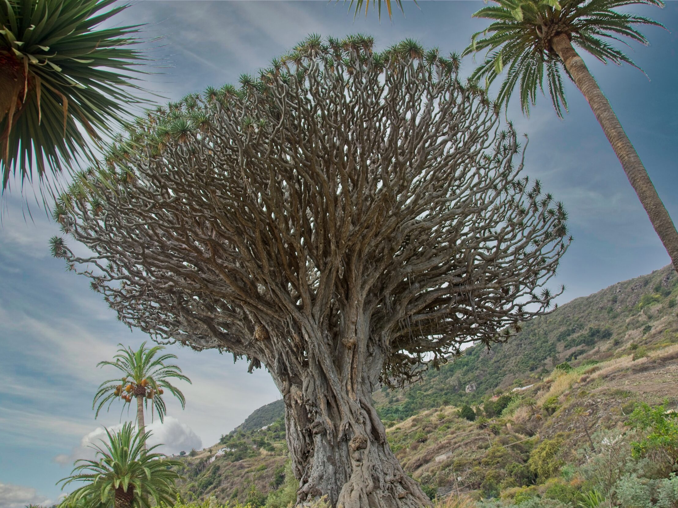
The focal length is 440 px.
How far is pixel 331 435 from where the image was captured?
26.6ft

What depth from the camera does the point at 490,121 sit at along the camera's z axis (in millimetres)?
10780

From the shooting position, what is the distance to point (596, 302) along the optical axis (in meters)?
58.0

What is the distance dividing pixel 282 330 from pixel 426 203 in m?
4.11

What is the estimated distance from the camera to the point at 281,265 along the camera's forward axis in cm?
914

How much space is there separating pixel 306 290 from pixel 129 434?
13.1m

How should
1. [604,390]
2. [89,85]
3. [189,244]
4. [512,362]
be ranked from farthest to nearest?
[512,362]
[604,390]
[189,244]
[89,85]

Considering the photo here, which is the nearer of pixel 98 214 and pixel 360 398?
pixel 360 398

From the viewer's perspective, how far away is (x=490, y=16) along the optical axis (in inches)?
374

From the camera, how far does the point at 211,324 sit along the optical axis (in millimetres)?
10348

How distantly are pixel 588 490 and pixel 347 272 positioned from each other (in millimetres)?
7377

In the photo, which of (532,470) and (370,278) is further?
(532,470)

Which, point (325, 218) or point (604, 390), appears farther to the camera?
point (604, 390)

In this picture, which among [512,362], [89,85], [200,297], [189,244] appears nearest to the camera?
[89,85]

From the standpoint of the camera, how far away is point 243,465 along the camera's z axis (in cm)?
4115

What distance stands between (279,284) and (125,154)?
4517mm

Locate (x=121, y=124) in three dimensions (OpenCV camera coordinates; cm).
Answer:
(-222, -132, 445)

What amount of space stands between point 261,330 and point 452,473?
18.4 m

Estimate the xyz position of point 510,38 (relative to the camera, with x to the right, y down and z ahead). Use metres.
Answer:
(3.76, -4.74, 9.65)

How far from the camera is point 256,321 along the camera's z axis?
9.57 m

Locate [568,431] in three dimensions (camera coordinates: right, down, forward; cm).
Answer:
(1167, 901, 2228)

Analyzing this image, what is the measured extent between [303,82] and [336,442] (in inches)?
271

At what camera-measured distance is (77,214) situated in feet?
34.2
